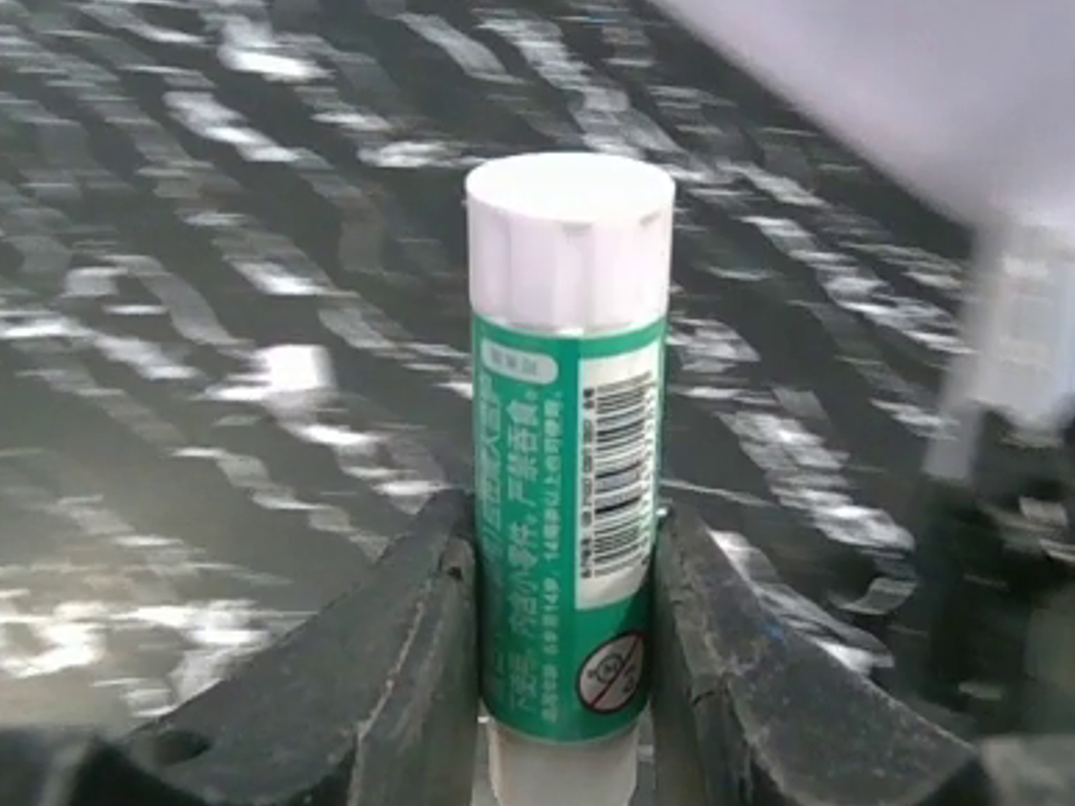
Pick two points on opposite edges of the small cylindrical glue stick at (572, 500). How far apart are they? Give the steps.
Actual size ~ 1.8 cm
Opposite edges: (479, 500), (656, 500)
Size in the image = 656 - 479 = 177 px
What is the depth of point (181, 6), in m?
0.58
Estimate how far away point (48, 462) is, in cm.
44.7
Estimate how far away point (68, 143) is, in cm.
51.8
